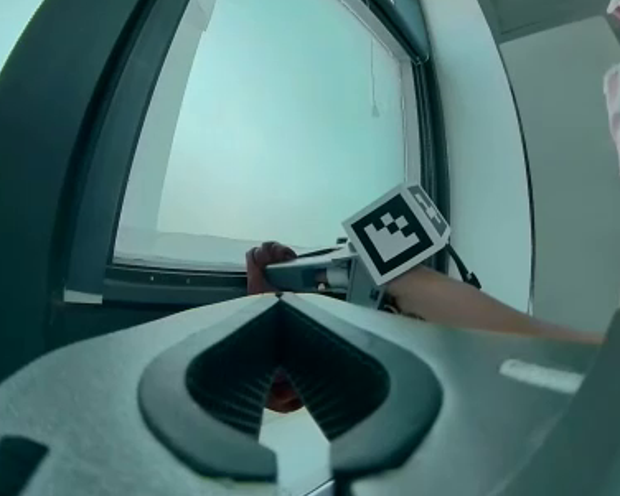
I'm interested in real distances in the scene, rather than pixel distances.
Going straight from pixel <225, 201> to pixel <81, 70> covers 24.3 centimeters.
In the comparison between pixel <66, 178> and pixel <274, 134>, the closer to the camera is pixel <66, 178>.
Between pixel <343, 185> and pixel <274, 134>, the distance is 20.7 centimeters.
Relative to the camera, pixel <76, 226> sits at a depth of 14.7 centimeters.
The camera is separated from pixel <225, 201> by 33.4 centimeters.
